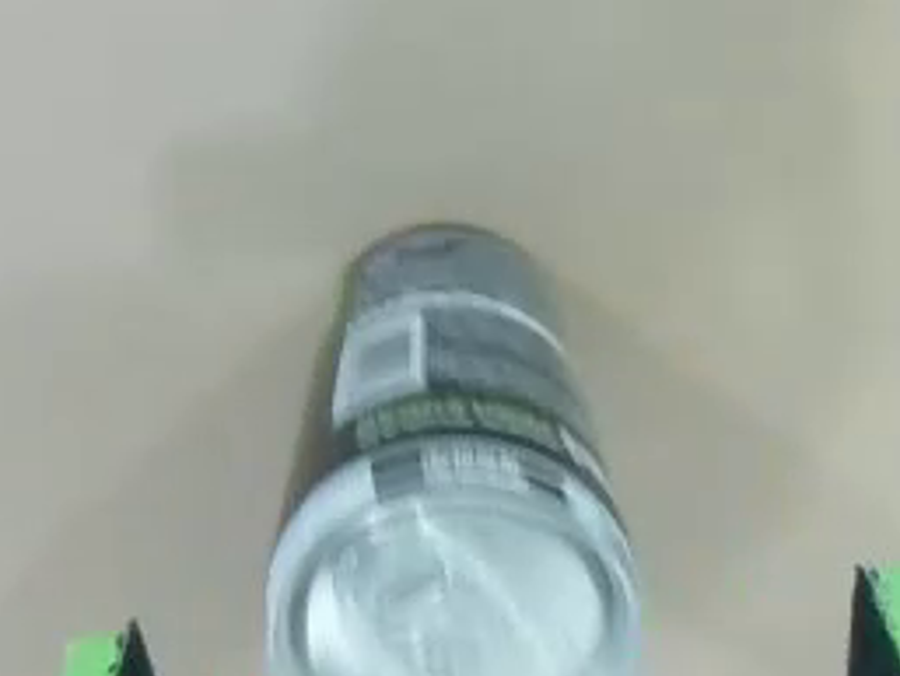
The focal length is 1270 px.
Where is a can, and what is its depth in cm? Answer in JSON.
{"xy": [450, 579], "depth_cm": 17.2}
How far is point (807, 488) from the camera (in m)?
0.318
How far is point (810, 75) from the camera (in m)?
0.286
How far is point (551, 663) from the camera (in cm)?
17.7
